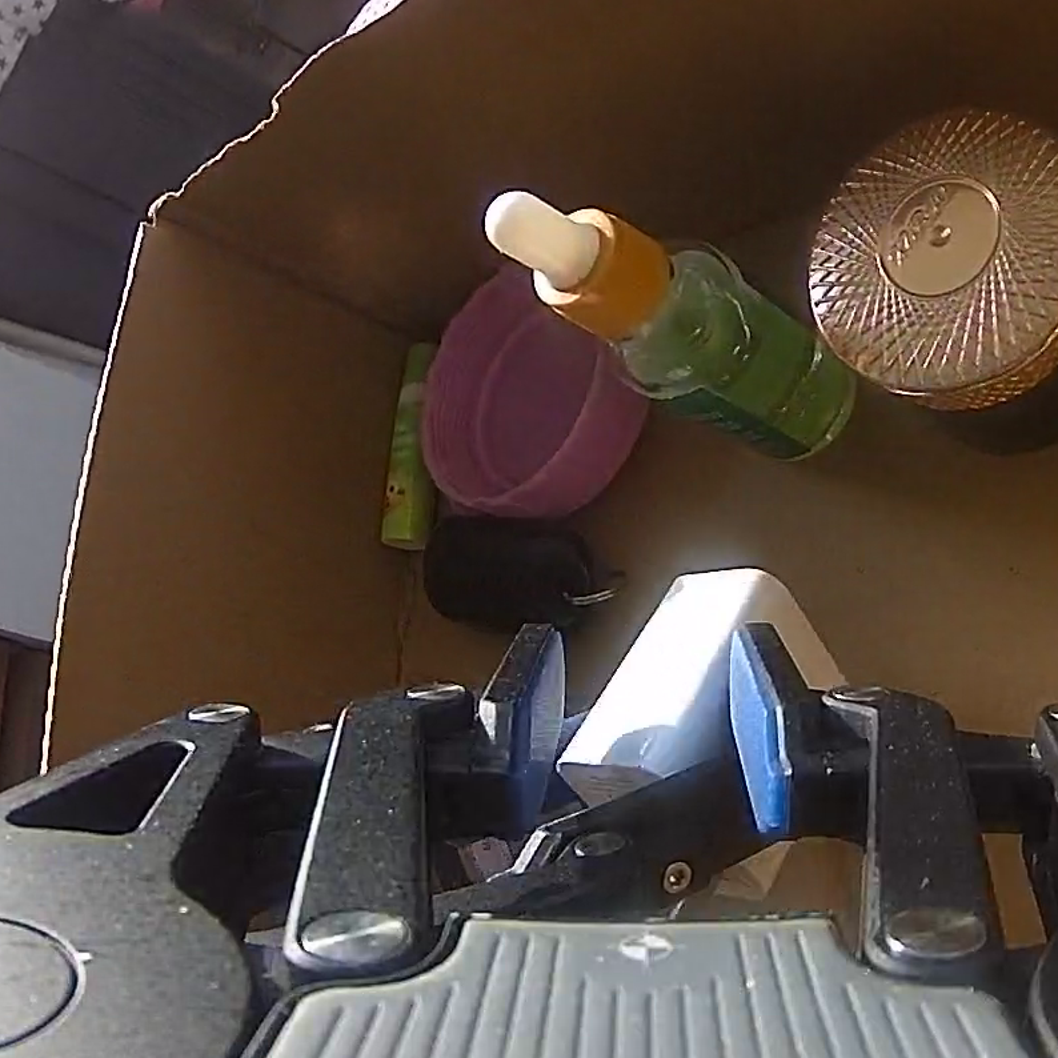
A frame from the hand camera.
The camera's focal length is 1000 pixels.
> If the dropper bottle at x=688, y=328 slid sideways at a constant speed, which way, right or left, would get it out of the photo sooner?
right
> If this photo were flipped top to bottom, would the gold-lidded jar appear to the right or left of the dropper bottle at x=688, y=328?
right
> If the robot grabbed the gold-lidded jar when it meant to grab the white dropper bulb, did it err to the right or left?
right
